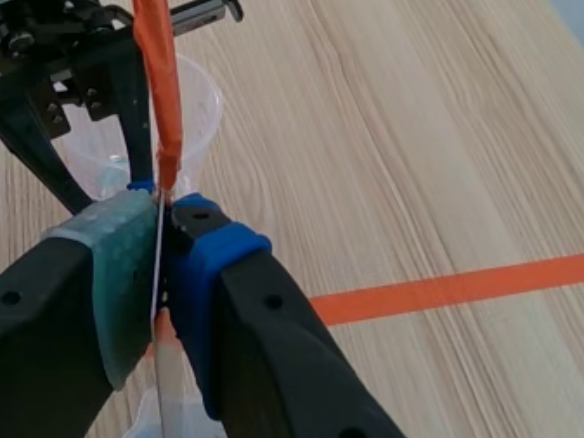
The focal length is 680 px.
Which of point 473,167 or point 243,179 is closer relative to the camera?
point 243,179

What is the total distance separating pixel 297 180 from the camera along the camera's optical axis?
18.26 inches

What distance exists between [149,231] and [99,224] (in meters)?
0.013

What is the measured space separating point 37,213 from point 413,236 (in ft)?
0.796

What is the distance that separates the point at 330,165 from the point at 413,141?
0.225 ft

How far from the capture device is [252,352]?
83 millimetres

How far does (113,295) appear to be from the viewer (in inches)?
4.18

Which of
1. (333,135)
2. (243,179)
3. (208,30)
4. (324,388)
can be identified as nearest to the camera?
(324,388)

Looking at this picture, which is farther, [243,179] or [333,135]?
[333,135]

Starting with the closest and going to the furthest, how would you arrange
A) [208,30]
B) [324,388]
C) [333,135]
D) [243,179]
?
[324,388] < [243,179] < [333,135] < [208,30]

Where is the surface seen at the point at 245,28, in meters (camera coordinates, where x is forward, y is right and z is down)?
(0.535, -0.038, -0.151)

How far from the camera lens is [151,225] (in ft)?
0.389

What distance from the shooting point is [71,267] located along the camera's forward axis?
0.307 ft

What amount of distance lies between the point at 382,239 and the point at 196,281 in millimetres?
353

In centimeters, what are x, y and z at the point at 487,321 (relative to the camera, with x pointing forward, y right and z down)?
(43.1, 11.9, 6.3)

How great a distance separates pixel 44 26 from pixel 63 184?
2.83 inches

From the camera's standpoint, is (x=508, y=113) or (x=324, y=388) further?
(x=508, y=113)

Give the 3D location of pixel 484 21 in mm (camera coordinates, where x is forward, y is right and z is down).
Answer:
(585, 161, -167)

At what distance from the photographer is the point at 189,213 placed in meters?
0.115

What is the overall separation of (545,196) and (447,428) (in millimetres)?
190

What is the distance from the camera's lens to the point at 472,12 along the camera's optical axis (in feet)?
1.931

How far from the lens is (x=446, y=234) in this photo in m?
0.460

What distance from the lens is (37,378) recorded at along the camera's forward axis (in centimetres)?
8.4
